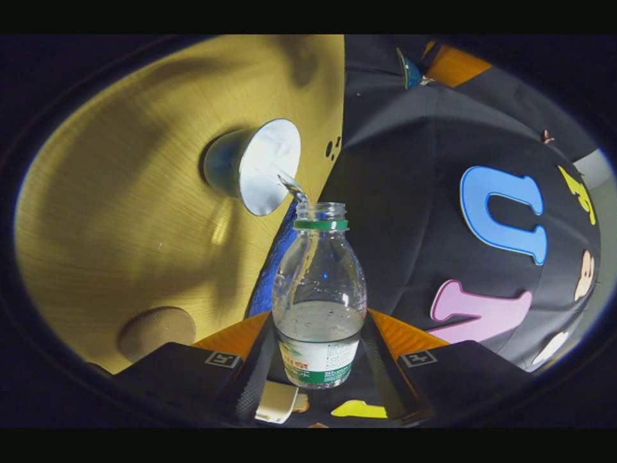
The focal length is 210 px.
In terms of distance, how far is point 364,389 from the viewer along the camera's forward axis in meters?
0.380

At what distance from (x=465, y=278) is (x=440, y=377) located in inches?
23.18

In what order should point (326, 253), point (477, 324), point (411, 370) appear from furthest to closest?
point (477, 324) > point (326, 253) > point (411, 370)

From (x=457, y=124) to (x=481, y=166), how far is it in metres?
0.173

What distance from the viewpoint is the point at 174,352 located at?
0.218ft

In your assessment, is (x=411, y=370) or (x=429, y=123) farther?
(x=429, y=123)

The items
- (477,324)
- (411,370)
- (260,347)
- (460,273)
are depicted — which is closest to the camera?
(411,370)

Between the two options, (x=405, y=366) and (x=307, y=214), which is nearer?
(x=405, y=366)

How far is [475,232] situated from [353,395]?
612 millimetres

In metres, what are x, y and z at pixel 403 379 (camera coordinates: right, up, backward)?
(0.039, -0.066, -0.058)

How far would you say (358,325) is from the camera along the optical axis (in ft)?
0.375

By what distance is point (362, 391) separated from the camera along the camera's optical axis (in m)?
0.379

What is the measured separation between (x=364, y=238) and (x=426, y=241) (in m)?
0.191

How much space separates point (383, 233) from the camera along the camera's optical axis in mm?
603

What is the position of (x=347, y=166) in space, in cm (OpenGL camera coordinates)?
(12.1, 23.6, -63.4)

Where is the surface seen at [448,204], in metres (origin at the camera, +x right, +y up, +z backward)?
(0.396, 0.099, -0.504)

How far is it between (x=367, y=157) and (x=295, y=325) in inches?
24.36

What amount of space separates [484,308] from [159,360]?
25.03 inches

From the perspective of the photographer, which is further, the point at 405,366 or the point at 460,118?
the point at 460,118

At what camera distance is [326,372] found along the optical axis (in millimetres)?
110

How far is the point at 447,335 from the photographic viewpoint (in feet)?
1.315

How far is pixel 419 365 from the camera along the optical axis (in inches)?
2.40

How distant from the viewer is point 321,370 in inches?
4.29
